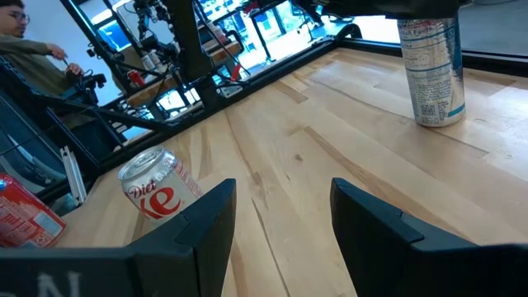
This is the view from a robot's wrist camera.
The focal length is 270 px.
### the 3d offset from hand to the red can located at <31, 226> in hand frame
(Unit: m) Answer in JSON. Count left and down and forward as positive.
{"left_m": 0.329, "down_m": 0.172, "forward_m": 0.206}

